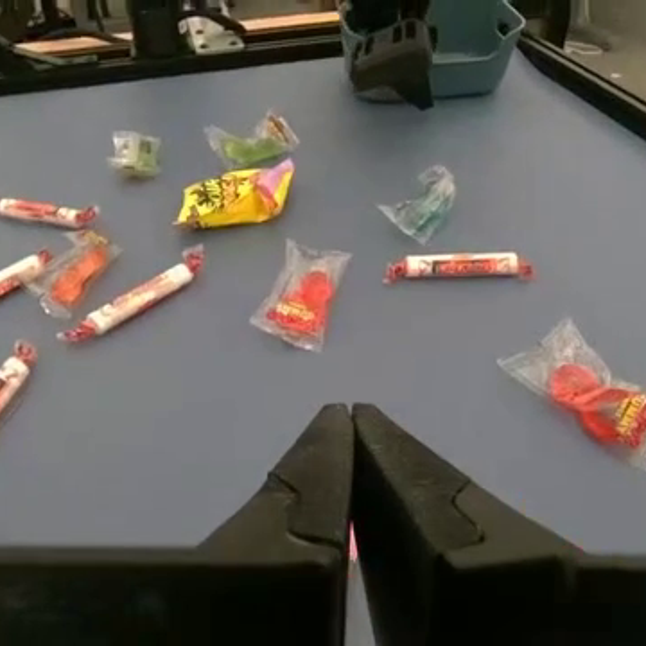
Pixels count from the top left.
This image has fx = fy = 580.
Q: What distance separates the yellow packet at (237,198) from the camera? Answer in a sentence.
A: The yellow packet at (237,198) is at a depth of 37.0 cm.
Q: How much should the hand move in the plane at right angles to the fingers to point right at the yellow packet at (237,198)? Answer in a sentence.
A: Aligning the claw with the yellow packet at (237,198) in the gripper's frame takes 5.1 cm left and 0.1 cm up.
